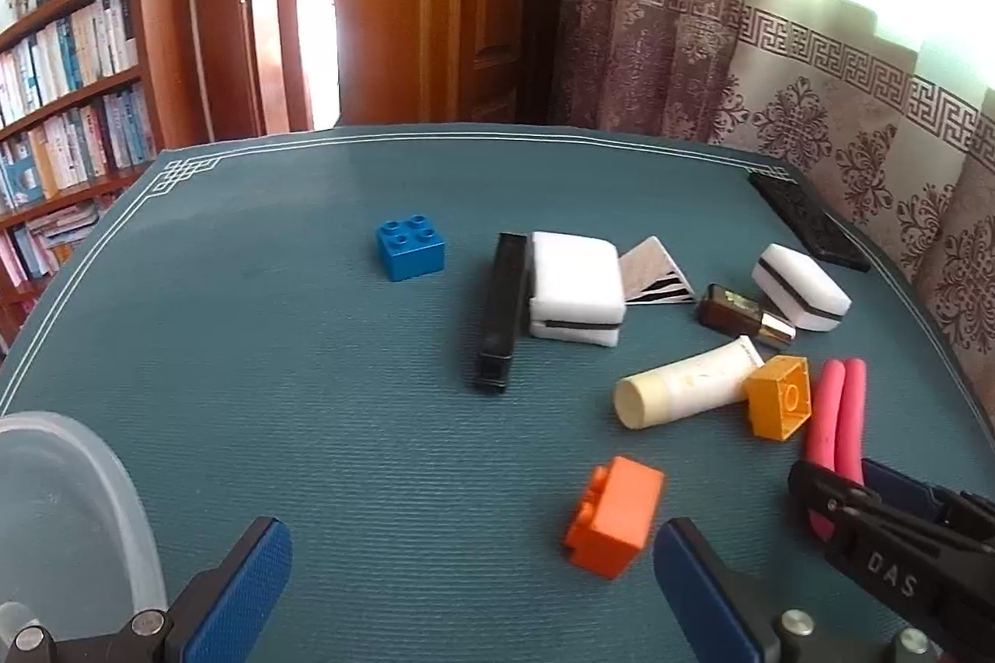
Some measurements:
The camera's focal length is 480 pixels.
Using the wrist camera's axes, express the position of the black bar near [502, 310] relative to the blue brick near [411, 246] as left/right, up/down and forward/back distances. Answer: 4.7 centimetres right, 4.3 centimetres down, 4.1 centimetres back
Moving the orange brick near [617, 516] horizontally to reach the blue brick near [411, 246]: right or left? Answer: left
With fingers that open to 7.3 centimetres, is the blue brick near [411, 246] narrow enough for the gripper to close around it? Write 1 for yes and 0 for no. Answer: 1
depth check: moving the blue brick near [411, 246] to the orange brick near [617, 516], does it go closer to the camera or farther from it? Answer: closer
Ignoring left and right, is the orange brick near [617, 516] up or down from the blue brick near [411, 246] in the picture? Answer: down
